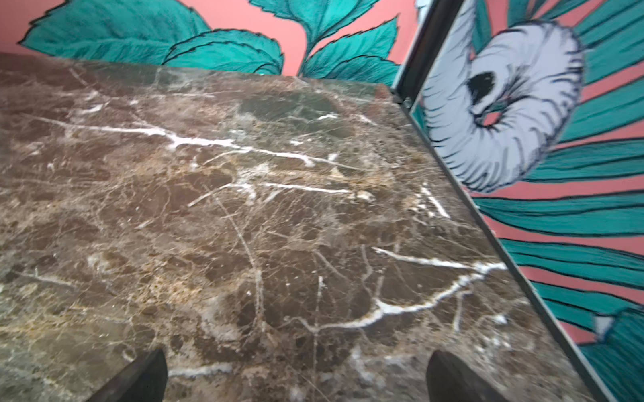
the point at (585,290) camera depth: 26.2 cm
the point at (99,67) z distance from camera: 30.4 cm
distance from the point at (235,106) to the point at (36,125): 18.6 cm
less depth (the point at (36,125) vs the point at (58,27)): the point at (36,125)
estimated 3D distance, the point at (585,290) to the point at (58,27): 63.0 cm
